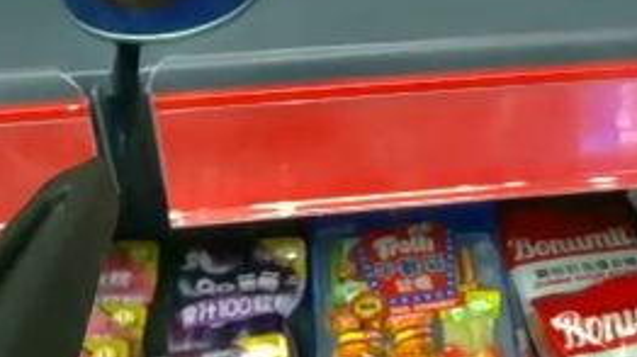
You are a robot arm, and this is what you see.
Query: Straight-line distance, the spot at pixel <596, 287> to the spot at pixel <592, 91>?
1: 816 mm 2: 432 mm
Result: 2
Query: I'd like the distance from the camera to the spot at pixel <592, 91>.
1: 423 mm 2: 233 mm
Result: 2
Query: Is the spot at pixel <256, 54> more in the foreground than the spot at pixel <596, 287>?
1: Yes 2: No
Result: 1
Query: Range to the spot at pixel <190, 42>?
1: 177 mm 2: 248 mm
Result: 2
